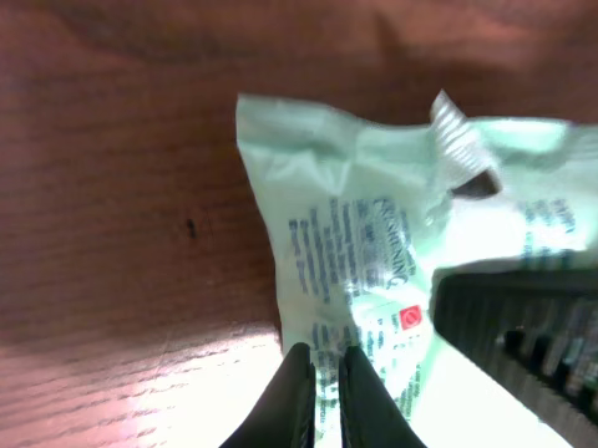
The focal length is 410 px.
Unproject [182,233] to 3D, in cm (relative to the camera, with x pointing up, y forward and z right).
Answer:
(-0.2, 9.6, -2.7)

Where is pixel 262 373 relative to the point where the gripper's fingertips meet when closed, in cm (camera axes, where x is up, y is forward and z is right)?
(-0.6, 1.4, -1.6)

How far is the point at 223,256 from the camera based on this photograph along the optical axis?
3.89 inches

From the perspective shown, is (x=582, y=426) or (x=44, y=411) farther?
(x=44, y=411)

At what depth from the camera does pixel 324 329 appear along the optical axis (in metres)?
0.091

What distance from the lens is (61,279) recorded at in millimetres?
93

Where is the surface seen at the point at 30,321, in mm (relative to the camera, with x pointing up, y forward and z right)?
(-22, 94, -59)

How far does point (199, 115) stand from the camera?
9.0cm

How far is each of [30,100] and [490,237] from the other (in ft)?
0.313

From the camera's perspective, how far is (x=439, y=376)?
96 millimetres

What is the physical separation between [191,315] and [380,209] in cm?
5.3

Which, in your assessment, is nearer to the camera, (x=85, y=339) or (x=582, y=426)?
(x=582, y=426)

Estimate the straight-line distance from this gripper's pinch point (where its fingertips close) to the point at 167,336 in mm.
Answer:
39

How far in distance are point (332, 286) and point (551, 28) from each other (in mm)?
90

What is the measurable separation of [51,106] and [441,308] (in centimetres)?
9.1

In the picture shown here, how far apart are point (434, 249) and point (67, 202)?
0.078 m

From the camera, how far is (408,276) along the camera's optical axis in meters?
0.085

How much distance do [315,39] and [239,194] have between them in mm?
39

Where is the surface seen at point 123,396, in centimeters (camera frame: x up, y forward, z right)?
(-4.3, 10.2, -4.3)

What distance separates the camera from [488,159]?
0.080 metres

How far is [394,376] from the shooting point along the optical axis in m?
0.094

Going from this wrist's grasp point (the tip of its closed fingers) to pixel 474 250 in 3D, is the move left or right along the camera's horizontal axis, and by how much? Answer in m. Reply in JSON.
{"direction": "right", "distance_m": 0.030}

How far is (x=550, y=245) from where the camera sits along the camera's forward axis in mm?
78

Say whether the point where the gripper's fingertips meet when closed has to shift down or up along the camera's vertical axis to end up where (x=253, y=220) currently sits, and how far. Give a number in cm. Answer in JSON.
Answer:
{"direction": "up", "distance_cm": 3.5}
